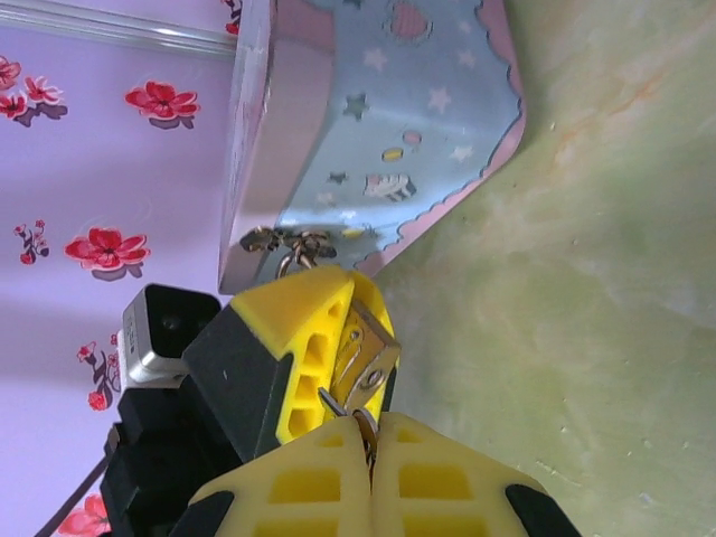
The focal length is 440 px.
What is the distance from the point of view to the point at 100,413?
2.133ft

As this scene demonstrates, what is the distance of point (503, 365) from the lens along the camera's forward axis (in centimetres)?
15.0

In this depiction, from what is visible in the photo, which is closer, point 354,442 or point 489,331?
point 354,442

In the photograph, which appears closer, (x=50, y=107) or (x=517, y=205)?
(x=517, y=205)

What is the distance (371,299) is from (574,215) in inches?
2.84

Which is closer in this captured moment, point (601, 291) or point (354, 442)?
point (354, 442)

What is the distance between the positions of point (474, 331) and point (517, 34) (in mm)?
104

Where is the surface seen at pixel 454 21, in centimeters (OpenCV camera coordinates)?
(2.7, -7.3, 12.7)

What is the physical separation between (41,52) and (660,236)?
907mm

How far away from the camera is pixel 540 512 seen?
0.057 m

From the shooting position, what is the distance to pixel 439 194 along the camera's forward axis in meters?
0.153

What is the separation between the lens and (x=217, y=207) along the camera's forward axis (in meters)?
0.763

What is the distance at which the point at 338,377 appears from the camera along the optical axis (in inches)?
5.72

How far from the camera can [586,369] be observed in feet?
0.389

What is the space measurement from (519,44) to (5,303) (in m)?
0.765

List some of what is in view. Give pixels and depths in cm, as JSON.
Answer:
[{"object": "key", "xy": [365, 423], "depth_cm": 8.6}]

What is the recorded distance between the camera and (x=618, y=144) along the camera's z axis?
4.30 inches

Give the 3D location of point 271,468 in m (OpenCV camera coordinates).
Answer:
(-0.015, 0.032, 0.070)
